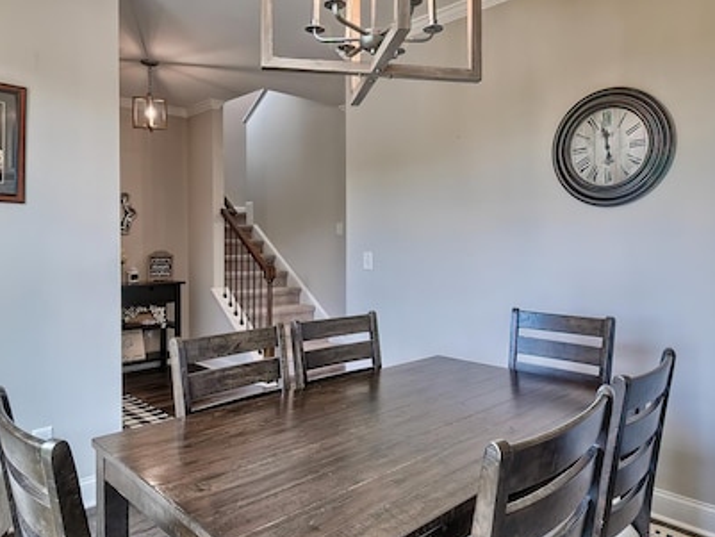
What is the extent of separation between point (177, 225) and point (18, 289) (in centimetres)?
347

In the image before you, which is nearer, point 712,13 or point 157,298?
point 712,13

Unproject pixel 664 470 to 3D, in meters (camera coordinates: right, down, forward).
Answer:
(1.42, 0.92, 2.58)

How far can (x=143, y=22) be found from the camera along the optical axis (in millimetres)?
3330

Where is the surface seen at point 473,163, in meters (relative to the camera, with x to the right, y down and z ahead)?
(0.69, -0.64, 3.17)

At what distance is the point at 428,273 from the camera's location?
11.3 ft

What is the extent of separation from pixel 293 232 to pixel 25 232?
403 centimetres

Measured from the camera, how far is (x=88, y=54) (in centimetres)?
255

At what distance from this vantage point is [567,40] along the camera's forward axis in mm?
2721

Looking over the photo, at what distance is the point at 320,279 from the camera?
237 inches

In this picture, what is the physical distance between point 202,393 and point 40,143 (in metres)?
1.52

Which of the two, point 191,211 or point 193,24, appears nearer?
point 193,24

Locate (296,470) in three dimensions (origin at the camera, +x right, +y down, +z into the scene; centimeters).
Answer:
(-14, 47, 130)

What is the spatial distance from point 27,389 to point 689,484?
118 inches

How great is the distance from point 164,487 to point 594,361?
1623mm

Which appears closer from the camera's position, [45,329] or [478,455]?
[478,455]

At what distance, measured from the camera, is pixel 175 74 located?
4.48m

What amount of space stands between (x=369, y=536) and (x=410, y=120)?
2.90 m

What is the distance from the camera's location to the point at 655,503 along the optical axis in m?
2.60

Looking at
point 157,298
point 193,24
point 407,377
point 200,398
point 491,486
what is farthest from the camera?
point 157,298

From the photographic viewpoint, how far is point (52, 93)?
8.02 feet

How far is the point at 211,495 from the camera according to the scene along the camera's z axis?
46.2 inches

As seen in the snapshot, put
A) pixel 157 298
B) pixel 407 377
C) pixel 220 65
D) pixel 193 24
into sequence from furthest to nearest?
pixel 157 298 > pixel 220 65 > pixel 193 24 > pixel 407 377
